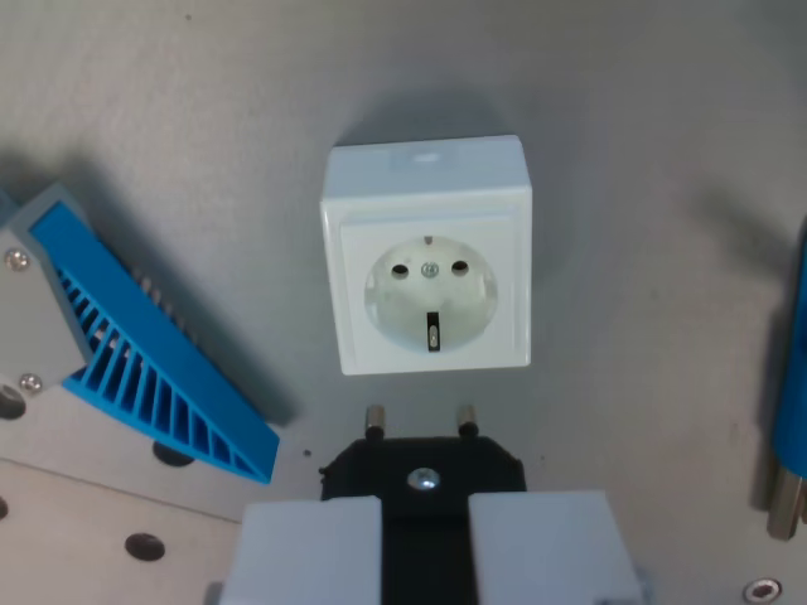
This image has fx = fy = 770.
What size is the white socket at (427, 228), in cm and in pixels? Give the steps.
True size ≈ 7.3 cm
Opposite edges: (423, 143), (435, 370)
Size in the image = √((435 − 423)² + (370 − 143)²) = 227 px
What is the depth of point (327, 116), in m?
0.25
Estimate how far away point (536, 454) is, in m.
0.32
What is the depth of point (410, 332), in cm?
24.2
